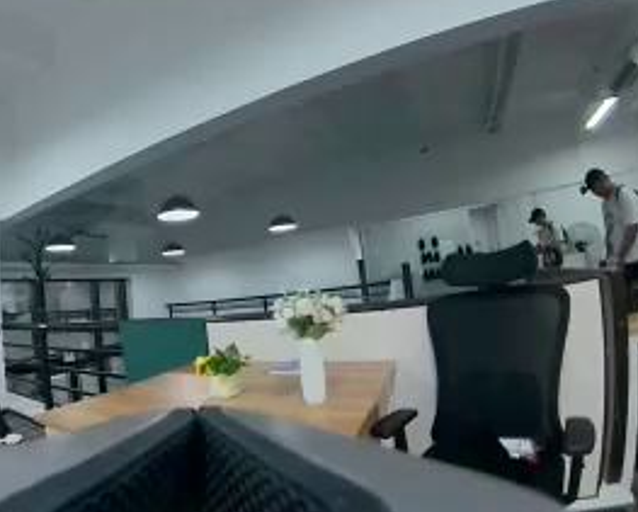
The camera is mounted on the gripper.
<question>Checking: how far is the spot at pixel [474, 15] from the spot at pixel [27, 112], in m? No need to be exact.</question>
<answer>3.9 m.</answer>
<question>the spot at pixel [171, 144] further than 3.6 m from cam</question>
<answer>No.</answer>
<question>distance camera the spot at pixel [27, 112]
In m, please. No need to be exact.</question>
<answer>2.8 m.</answer>
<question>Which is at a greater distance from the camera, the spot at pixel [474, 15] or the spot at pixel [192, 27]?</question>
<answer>The spot at pixel [192, 27].</answer>
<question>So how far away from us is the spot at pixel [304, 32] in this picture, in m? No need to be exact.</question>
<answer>1.8 m.</answer>
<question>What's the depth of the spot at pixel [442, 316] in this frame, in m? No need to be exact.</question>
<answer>1.5 m.</answer>
